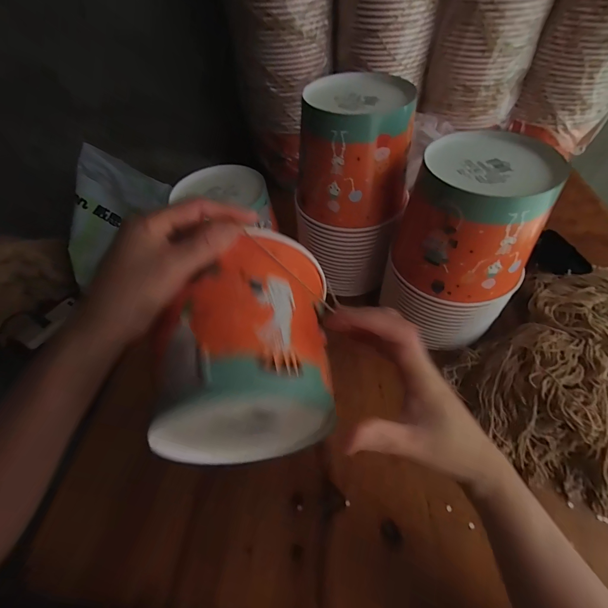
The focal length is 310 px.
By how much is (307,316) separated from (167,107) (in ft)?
2.662

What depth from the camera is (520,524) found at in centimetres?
20.8

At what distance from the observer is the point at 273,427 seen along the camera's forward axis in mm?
246

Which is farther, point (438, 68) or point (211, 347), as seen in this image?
point (438, 68)

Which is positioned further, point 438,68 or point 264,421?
point 438,68

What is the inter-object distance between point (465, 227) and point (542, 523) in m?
0.241

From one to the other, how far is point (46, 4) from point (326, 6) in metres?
0.663

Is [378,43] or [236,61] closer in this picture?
[378,43]

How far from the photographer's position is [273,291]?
8.94 inches

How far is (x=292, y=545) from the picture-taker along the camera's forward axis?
0.327 metres

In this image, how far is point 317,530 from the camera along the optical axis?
1.094 feet

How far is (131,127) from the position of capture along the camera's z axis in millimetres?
757

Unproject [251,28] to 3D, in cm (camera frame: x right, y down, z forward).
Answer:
(-8.1, -42.6, 48.4)

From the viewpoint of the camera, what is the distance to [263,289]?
22.4 cm

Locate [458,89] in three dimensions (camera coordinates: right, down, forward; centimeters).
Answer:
(25.7, -35.7, 52.0)

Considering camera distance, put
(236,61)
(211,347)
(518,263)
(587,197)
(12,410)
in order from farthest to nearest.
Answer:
1. (587,197)
2. (236,61)
3. (518,263)
4. (12,410)
5. (211,347)

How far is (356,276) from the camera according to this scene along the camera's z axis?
498mm

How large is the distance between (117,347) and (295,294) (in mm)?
138

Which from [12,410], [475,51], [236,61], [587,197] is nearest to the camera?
[12,410]

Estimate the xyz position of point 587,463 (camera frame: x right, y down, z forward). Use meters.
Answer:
(0.302, 0.169, 0.333)

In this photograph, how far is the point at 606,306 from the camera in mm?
385

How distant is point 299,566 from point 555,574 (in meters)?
0.223

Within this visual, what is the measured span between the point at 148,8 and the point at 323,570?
994 millimetres
